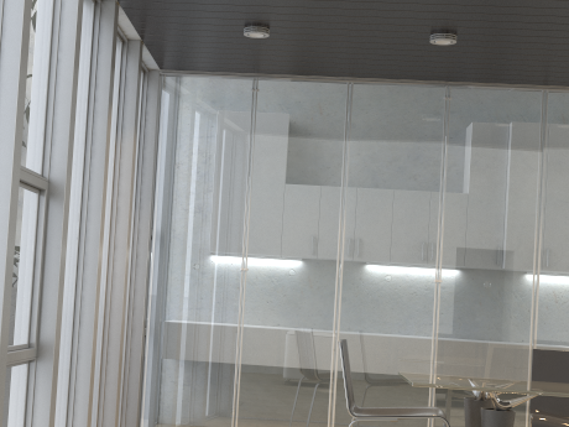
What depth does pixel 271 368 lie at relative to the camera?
7608 millimetres

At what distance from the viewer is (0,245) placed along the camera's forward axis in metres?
4.03

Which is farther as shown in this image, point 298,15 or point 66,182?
point 298,15

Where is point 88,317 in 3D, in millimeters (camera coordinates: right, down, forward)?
(-1054, 559, 5824)

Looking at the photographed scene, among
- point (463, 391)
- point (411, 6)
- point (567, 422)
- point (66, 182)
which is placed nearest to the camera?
point (66, 182)

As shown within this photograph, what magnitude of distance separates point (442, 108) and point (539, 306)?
1.51m

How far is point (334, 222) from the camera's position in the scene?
772 centimetres

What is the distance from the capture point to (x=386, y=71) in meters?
7.44

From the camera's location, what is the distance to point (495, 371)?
7597 mm

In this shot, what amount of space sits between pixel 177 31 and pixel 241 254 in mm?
1778

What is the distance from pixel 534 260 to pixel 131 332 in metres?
2.82

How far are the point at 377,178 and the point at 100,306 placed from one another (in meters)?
2.23

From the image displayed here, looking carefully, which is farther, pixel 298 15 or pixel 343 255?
pixel 343 255

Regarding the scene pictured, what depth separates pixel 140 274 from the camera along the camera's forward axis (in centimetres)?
767

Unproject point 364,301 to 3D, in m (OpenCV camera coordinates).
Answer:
(0.55, 0.61, 7.66)

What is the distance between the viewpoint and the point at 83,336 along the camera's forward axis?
5817 millimetres

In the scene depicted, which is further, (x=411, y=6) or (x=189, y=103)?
(x=189, y=103)

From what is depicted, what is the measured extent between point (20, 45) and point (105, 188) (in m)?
1.94

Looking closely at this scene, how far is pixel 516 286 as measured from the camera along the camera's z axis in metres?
7.65

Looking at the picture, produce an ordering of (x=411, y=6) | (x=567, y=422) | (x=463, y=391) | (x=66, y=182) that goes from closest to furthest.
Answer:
1. (x=66, y=182)
2. (x=411, y=6)
3. (x=567, y=422)
4. (x=463, y=391)

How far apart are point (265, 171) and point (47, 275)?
9.81 ft

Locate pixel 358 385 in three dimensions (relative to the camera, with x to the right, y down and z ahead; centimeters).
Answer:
(50, 119, 761)

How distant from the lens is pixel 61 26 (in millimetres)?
5022
